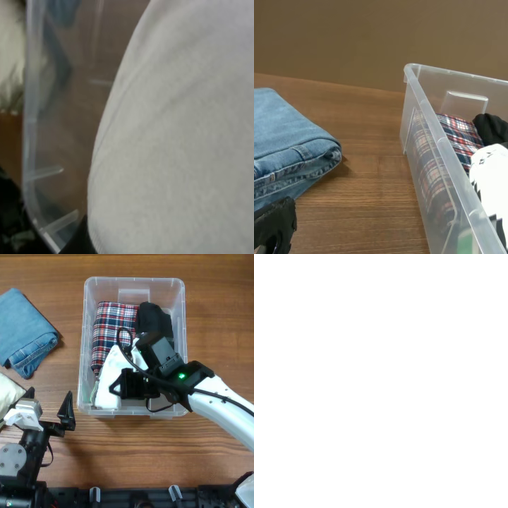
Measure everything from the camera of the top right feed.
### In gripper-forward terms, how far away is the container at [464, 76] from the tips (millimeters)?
356 millimeters

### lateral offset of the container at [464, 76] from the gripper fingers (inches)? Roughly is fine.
4 inches right

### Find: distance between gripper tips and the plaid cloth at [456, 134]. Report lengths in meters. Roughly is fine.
0.30 meters

